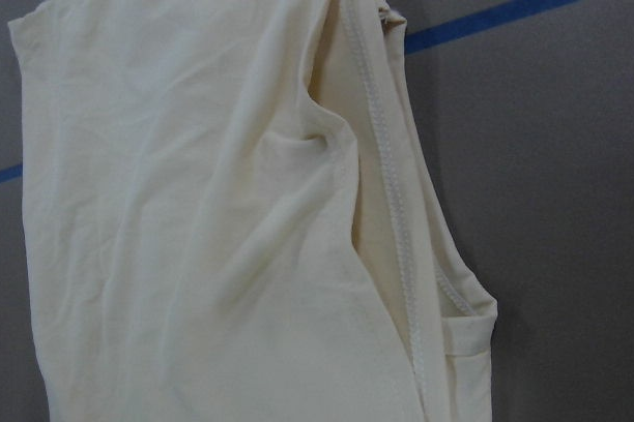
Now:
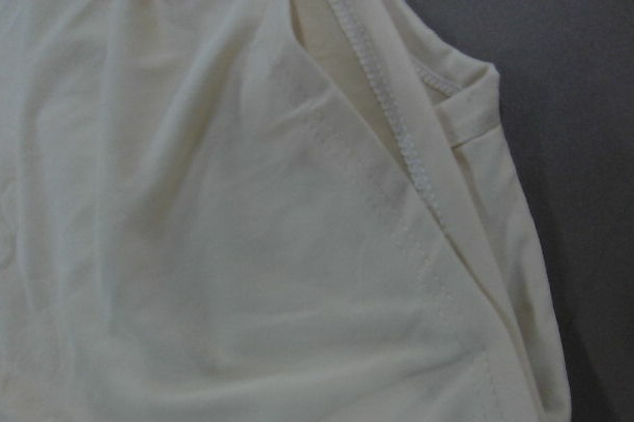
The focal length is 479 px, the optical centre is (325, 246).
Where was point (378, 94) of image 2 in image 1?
[405, 290]
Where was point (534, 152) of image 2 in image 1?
[508, 377]
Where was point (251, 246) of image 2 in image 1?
[280, 364]
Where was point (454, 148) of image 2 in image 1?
[448, 356]
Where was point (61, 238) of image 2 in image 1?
[140, 301]
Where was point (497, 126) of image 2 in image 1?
[485, 353]
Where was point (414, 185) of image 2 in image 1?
[413, 368]
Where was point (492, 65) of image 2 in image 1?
[496, 303]
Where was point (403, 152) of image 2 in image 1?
[411, 341]
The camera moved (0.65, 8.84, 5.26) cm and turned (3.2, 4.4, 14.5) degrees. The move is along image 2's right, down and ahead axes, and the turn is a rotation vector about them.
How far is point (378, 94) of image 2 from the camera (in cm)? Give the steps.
In image 1: (405, 290)
Lens distortion: small
Corrected for the turn = (405, 290) rotated by (-3.2, -4.4, -14.5) degrees = (380, 299)
Disparity in y = 299 - 94 = 205 px
Pixels from centre = 299 - 246 = 53 px
Depth = (focal length · move down - pixels from centre · move ahead) / disparity = (479 · 8.84 - 53 · 5.26) / 205 = (4234.36 - 278.78) / 205 = 3955.58 / 205 = 19.3 cm
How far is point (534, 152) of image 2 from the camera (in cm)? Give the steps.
In image 1: (508, 377)
Lens distortion: small
Corrected for the turn = (508, 377) rotated by (-3.2, -4.4, -14.5) degrees = (499, 357)
Disparity in y = 357 - 152 = 205 px
Pixels from centre = 357 - 246 = 111 px
Depth = (focal length · move down - pixels from centre · move ahead) / disparity = (479 · 8.84 - 111 · 5.26) / 205 = (4234.36 - 583.86) / 205 = 3650.5 / 205 = 17.8 cm
